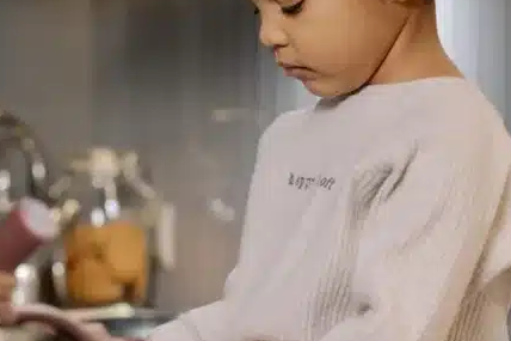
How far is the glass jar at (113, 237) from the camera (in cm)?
247.3
